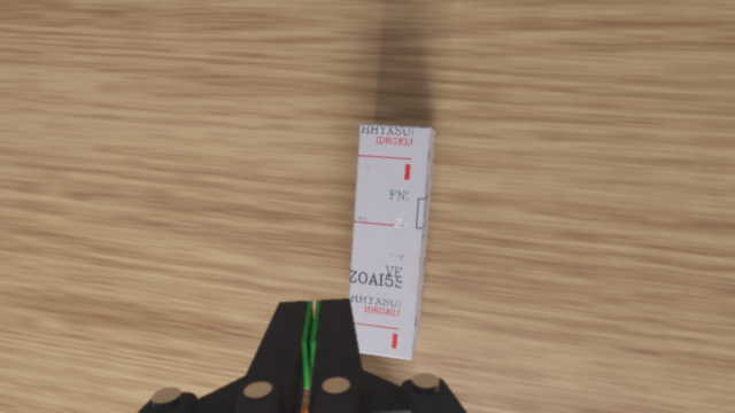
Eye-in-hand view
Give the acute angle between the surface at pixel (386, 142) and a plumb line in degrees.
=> 90
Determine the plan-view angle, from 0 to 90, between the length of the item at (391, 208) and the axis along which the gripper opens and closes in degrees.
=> 84
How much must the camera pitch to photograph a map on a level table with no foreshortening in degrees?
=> 13
